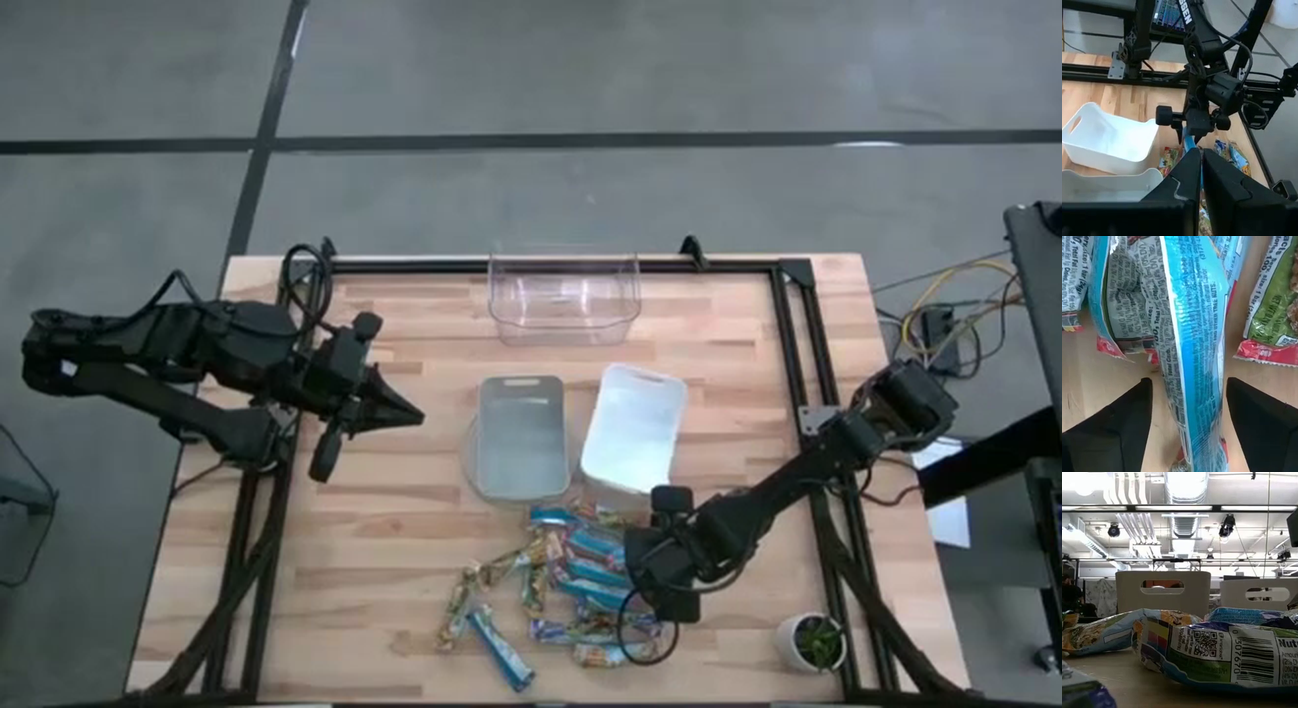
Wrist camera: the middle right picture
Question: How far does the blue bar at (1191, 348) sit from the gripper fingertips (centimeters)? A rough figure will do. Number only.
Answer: 5

